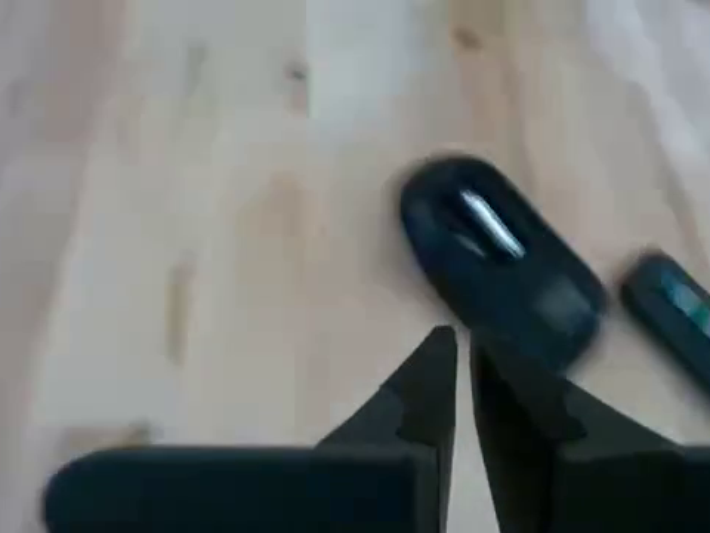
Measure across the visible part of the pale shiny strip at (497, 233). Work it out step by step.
Real size ≈ 3.9 cm
Edge pixels: (463, 190), (518, 258)
Apparent size = √((518 − 463)² + (258 − 190)²) = 87 px
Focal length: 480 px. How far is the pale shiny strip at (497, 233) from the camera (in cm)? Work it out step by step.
Distance from the camera = focal length × real size ÷ apparent size = 480 × 3.9 ÷ 87 = 21.5 cm
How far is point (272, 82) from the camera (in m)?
0.245
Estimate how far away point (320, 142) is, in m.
0.238
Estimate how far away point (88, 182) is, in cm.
19.6
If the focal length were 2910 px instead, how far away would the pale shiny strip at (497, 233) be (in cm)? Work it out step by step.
Distance from the camera = focal length × real size ÷ apparent size = 2910 × 3.9 ÷ 87 = 130.4 cm
